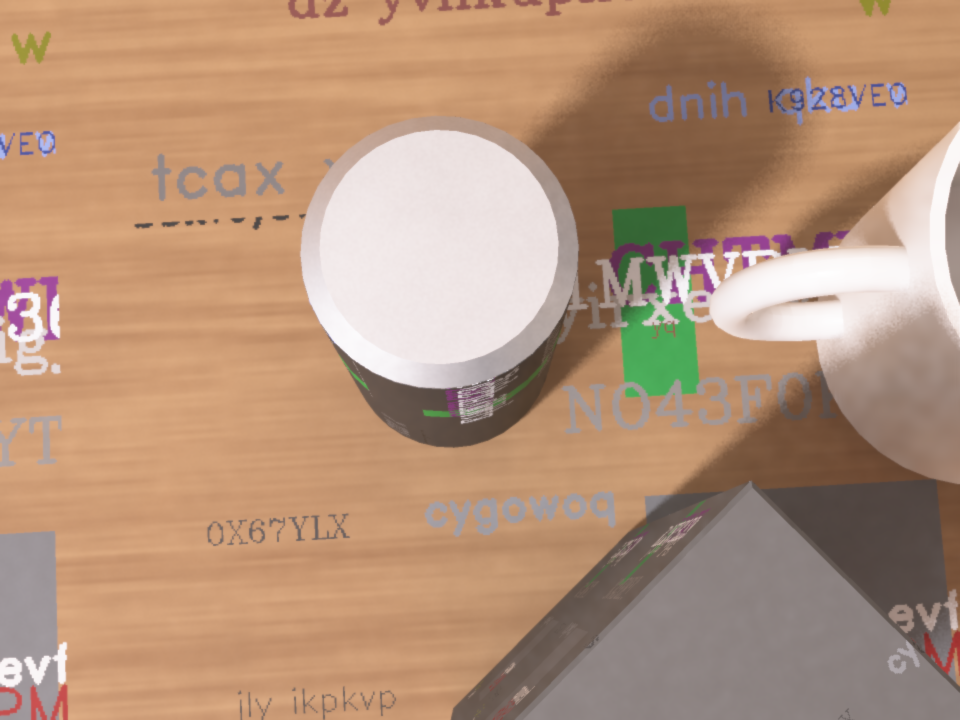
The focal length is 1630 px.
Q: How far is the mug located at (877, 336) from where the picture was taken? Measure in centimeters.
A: The image puts the mug located at (877, 336) at a depth of 37.8 centimeters.
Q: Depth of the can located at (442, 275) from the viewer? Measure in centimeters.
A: The camera is separated from the can located at (442, 275) by 30.6 centimeters.
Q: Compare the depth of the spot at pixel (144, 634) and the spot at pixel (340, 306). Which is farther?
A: Of the spot at pixel (144, 634) and the spot at pixel (340, 306), the one farther from the camera is the spot at pixel (144, 634).
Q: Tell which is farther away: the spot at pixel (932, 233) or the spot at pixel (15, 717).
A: Looking at the spot at pixel (932, 233) and the spot at pixel (15, 717), the one further back is the spot at pixel (15, 717).
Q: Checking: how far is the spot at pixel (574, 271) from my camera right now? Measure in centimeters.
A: By my estimate, the spot at pixel (574, 271) is 30.9 centimeters from the camera.
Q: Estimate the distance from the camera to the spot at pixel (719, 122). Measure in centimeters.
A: From the lens, the spot at pixel (719, 122) is about 44.8 centimeters away.
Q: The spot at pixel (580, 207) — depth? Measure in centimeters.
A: The spot at pixel (580, 207) appears at a camera distance of 44.5 centimeters.
